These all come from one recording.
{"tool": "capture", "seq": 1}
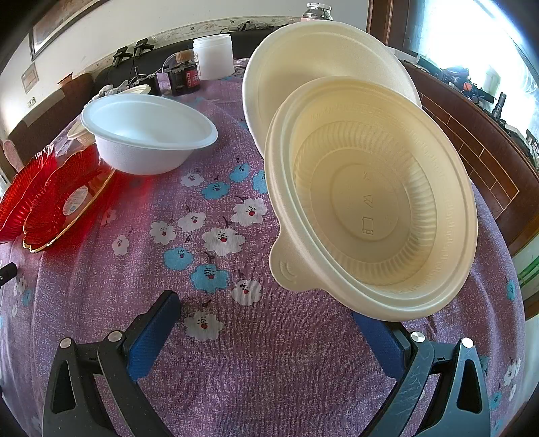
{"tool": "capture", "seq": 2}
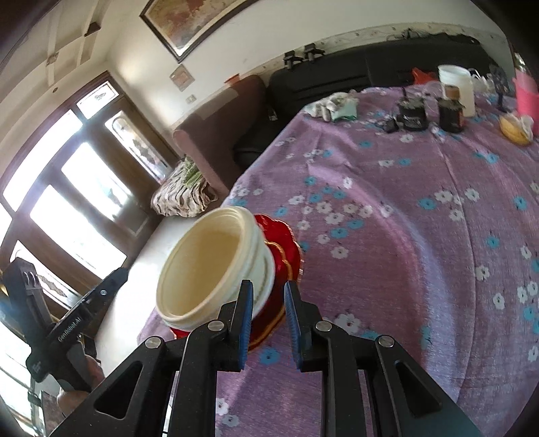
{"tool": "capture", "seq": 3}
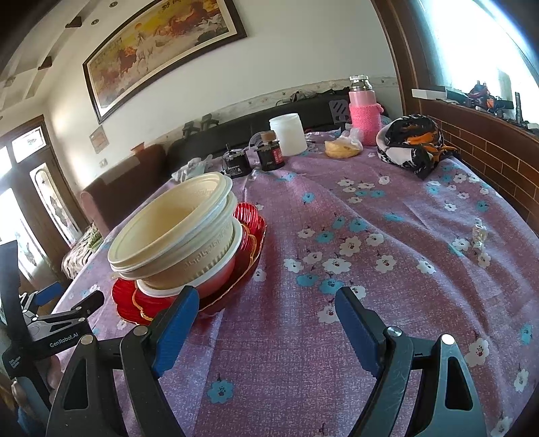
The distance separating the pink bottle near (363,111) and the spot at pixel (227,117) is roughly 1515 millimeters.
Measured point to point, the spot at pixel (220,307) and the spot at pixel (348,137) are 457 millimeters apart.
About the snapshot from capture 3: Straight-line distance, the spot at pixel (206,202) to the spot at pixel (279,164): 354 millimeters.
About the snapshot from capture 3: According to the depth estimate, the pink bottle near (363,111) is 394 millimeters from the camera.
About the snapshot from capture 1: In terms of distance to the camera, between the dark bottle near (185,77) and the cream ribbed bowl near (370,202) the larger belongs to the dark bottle.
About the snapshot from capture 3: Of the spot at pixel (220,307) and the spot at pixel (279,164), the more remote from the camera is the spot at pixel (279,164).
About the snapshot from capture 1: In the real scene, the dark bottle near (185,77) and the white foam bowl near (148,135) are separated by 202 millimeters, point to point.
